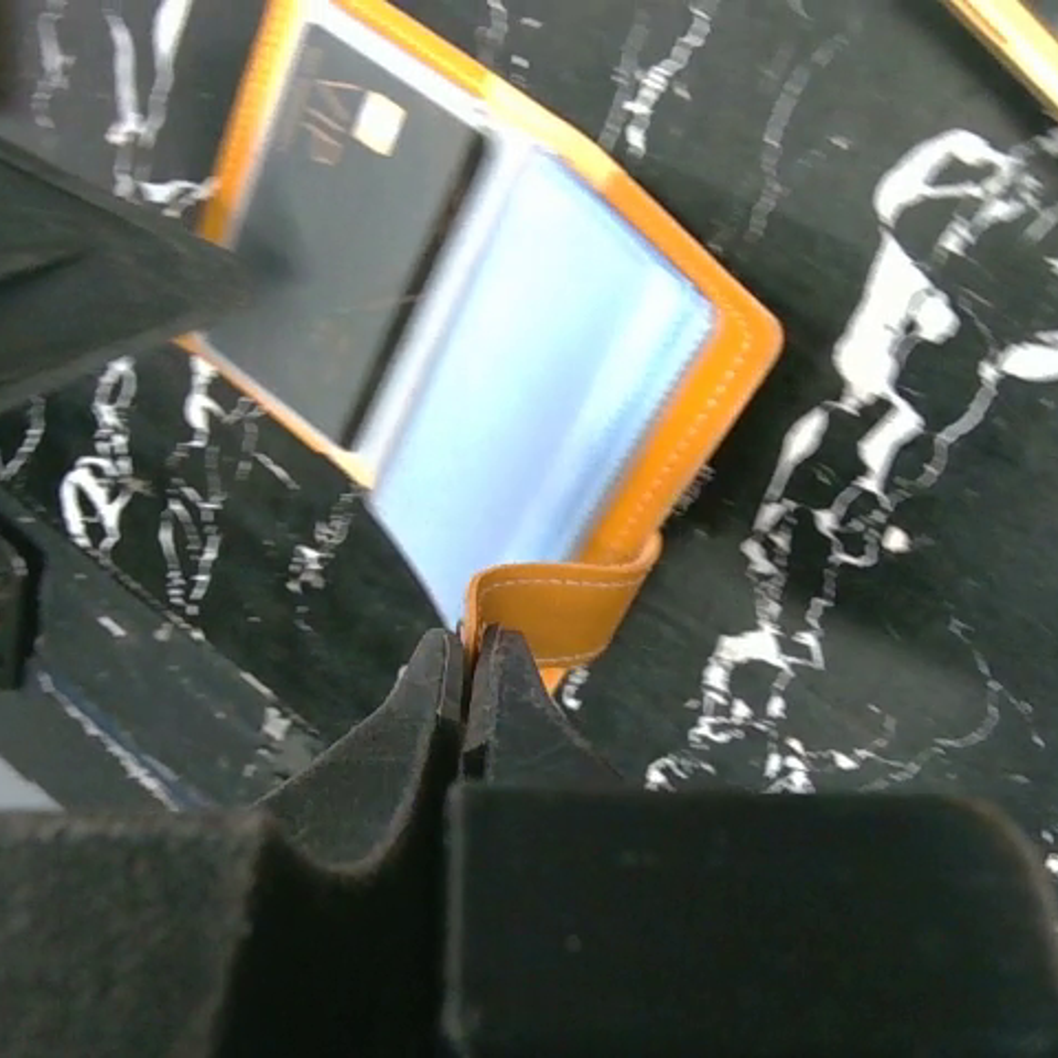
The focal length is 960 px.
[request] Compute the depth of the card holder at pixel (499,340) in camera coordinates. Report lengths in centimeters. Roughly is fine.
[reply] 21
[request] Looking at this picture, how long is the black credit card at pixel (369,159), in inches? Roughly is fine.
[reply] 3
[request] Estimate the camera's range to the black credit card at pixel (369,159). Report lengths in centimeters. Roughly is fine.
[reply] 22
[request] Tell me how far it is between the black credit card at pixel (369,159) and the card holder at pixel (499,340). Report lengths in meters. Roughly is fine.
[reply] 0.05
